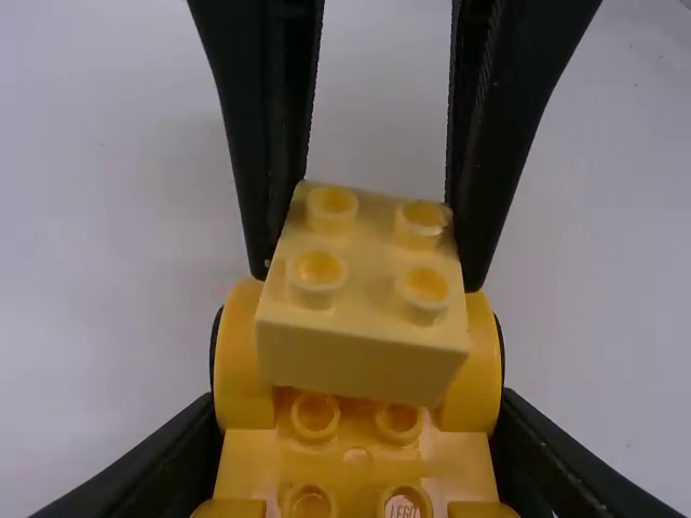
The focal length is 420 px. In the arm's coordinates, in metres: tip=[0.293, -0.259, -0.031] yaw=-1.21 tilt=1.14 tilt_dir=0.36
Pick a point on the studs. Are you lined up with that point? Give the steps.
Studs: pixel (400, 419)
Going straight down, the gripper lands at: (356, 415)
Offset right in the image ≈ 0.007 m
Offset up in the image ≈ -0.006 m
Image right, in the arm's axes = (cos(yaw), sin(yaw)) = (cos(-1.21), sin(-1.21)) = (0.353, -0.936)
Image up, in the arm's axes = (-sin(yaw), cos(yaw)) = (0.936, 0.353)
Move = offset right · image right + offset up · image up = 0.007 · (0.353, -0.936) + (-0.006) · (0.936, 0.353) = (-0.003, -0.009) m
Target = tip + move = (0.293, -0.259) + (-0.003, -0.009) = (0.290, -0.268) m
Distance to move = √((-0.003)² + (-0.009)²) = 0.009 m
Lined up (within 0.02 m)? 0.009 < 0.02, so yes
